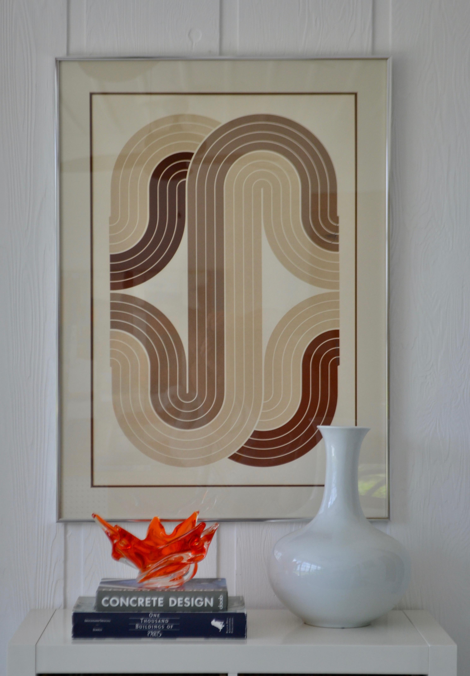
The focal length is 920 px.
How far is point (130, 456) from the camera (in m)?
1.802
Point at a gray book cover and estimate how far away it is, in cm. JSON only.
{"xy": [162, 597], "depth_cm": 160.5}
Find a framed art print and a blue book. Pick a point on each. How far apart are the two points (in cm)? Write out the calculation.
Framed art print: pixel (219, 285), depth ≈ 181.2 cm
Blue book: pixel (158, 622), depth ≈ 159.3 cm
Difference across the image ≈ 60.1 cm
Depth difference = 181.2 - 159.3 = 21.9 cm
Distance = √(difference across the image² + depth difference²) = √(60.1² + 21.9²) = 64.0 cm
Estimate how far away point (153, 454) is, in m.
1.803
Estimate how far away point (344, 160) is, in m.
1.819
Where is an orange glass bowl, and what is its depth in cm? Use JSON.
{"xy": [162, 551], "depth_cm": 166.1}
